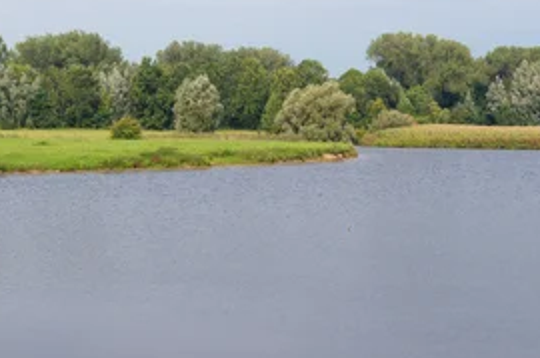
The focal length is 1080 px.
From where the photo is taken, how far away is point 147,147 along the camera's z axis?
76.0 metres

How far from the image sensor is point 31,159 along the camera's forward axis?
65088mm

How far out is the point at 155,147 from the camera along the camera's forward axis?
249 feet

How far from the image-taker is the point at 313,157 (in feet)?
262

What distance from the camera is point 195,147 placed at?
78249 millimetres

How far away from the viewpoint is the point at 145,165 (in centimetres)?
6843

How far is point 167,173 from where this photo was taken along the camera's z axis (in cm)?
6641
